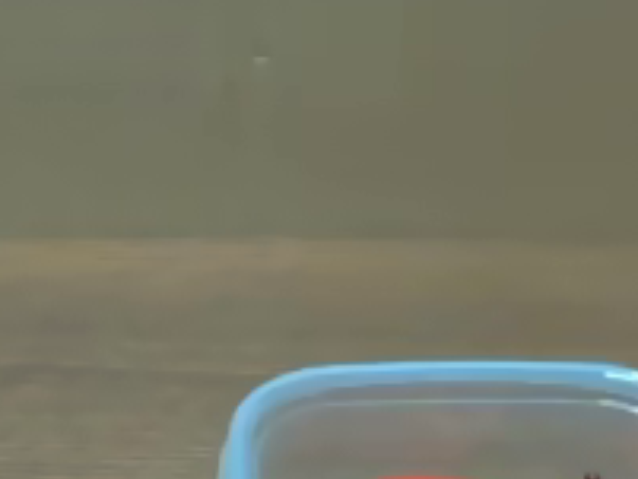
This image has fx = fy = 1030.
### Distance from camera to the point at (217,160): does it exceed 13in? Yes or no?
yes

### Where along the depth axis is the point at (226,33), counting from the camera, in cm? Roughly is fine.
58cm from the camera.

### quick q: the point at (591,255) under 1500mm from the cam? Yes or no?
yes

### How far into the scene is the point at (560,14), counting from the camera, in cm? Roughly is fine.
That's 59cm.

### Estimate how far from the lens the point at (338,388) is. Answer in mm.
I'd say 346mm.

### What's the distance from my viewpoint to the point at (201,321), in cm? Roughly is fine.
The camera is 53cm from the point at (201,321).

